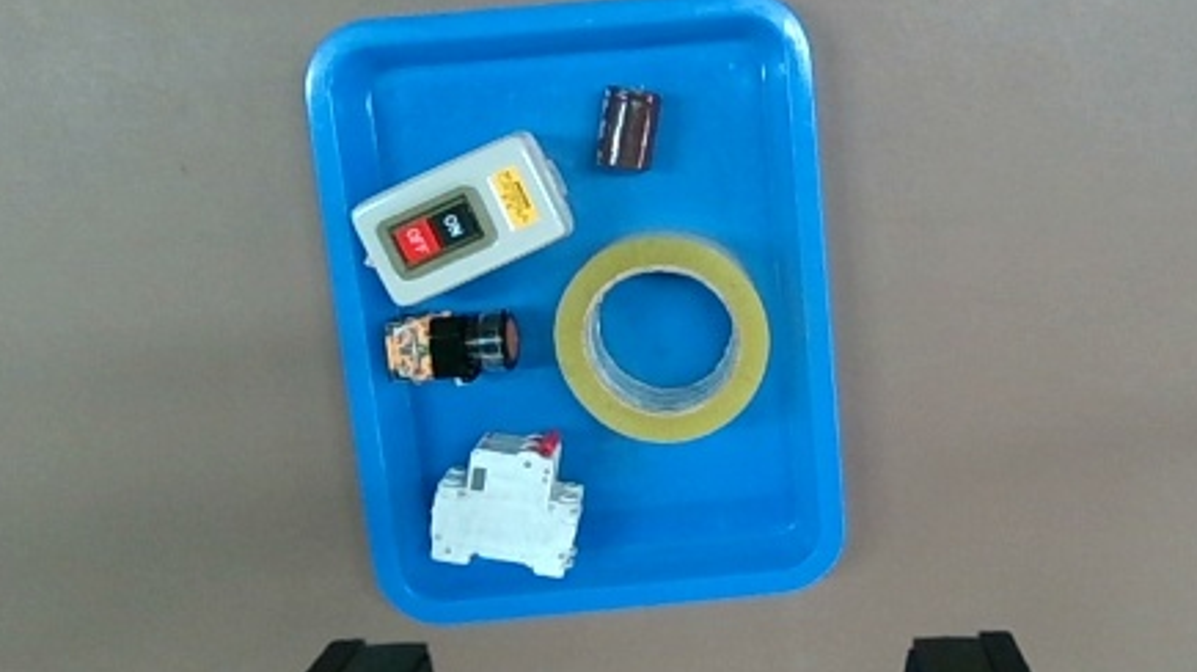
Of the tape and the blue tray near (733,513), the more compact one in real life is the tape.
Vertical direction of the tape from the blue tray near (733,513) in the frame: up
